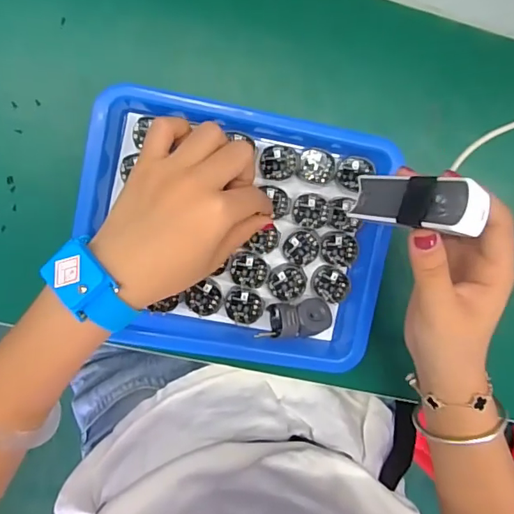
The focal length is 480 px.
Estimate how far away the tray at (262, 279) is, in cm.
34.9
